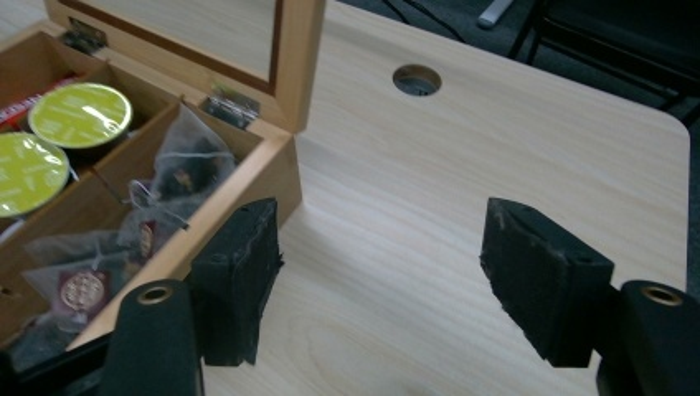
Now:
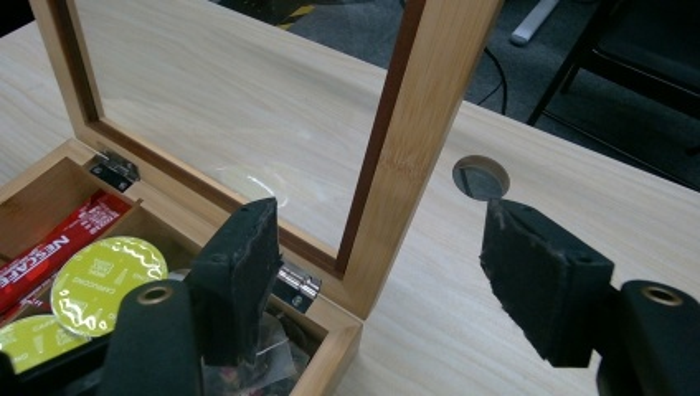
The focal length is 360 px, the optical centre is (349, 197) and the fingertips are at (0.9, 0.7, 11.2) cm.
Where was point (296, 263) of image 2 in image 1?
[239, 92]
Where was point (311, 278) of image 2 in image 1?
[251, 105]
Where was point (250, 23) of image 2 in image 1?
out of view
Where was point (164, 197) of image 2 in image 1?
[131, 59]
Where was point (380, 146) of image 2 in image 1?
out of view
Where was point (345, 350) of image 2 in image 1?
[279, 152]
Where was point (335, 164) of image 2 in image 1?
out of view
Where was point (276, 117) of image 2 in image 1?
out of view
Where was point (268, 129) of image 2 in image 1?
out of view
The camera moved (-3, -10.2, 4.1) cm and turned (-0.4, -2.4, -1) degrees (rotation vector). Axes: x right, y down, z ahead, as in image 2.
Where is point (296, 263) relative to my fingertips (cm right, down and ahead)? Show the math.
Same point in image 1: (239, 92)
Lens distortion: small
With the camera's turn undone = (239, 92) rotated by (0.4, 2.4, 1) degrees = (257, 89)
Disparity in y = 89 − 263 = -174 px
Pixels from centre = 89 − 197 = -108 px
Depth = (focal length × move down − pixels from centre × move ahead) ÷ disparity = (360 × (-10.2) − (-108) × 4.1) ÷ (-174) = (-3672 − (-442.8)) ÷ (-174) = -3229.2 ÷ (-174) = 18.6 cm
Right of the camera = (x − centre x) × depth ÷ focal length = (296 − 349) × 18.6 ÷ 360 = -2.7 cm
Down from the camera = (y − centre y) × depth ÷ focal length = (263 − 197) × 18.6 ÷ 360 = 3.4 cm
Offset = (right, down, depth) − fingertips = (-2.7, 3.4, 18.6) − (0.9, 0.7, 11.2) = (-3.6, 2.7, 7.4) cm
Between the fingers? no
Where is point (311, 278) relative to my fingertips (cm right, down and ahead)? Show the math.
Same point in image 1: (251, 105)
Lens distortion: small
With the camera's turn undone = (251, 105) rotated by (0.4, 2.4, 1) degrees = (268, 102)
Disparity in y = 102 − 278 = -176 px
Pixels from centre = 102 − 197 = -95 px
Depth = (focal length × move down − pixels from centre × move ahead) ÷ disparity = (360 × (-10.2) − (-95) × 4.1) ÷ (-176) = (-3672 − (-389.5)) ÷ (-176) = -3282.5 ÷ (-176) = 18.7 cm
Right of the camera = (x − centre x) × depth ÷ focal length = (311 − 349) × 18.7 ÷ 360 = -2.0 cm
Down from the camera = (y − centre y) × depth ÷ focal length = (278 − 197) × 18.7 ÷ 360 = 4.2 cm
Offset = (right, down, depth) − fingertips = (-2.0, 4.2, 18.7) − (0.9, 0.7, 11.2) = (-2.9, 3.5, 7.5) cm
Between the fingers? no
